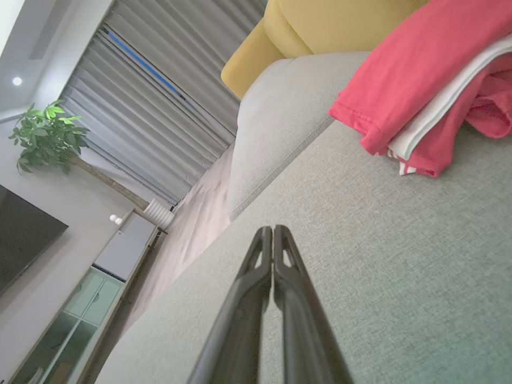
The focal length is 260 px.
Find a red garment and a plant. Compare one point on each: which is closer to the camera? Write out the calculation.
Red garment: at (462, 69), depth ≈ 16.4 cm
Plant: at (48, 133), depth ≈ 262.6 cm
Comparison: 16.4 < 262.6
Closer to the camera: red garment
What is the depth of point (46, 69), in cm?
308.7
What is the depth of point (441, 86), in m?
0.17
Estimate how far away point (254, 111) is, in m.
1.22
